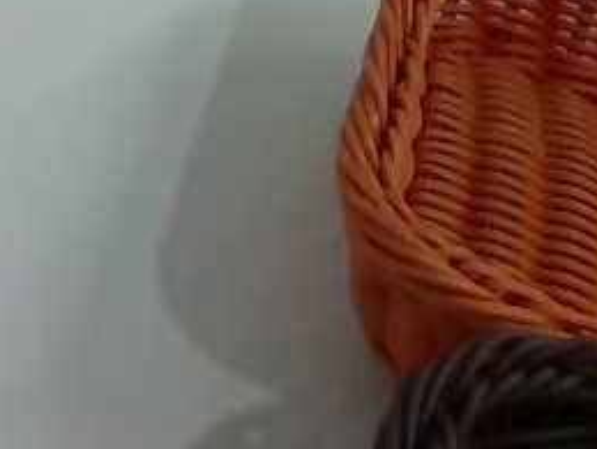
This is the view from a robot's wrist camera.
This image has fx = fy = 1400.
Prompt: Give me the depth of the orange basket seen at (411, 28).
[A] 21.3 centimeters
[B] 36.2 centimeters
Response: B

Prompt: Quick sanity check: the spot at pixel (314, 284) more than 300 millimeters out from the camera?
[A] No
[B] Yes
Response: B

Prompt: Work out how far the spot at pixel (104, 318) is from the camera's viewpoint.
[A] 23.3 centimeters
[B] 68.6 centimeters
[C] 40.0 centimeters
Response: C

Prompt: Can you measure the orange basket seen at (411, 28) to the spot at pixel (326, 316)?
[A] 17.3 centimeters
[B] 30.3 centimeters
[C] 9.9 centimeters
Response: C

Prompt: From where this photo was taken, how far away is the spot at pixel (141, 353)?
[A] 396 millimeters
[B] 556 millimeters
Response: A

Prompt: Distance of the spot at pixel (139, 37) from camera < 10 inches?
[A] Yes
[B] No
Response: B

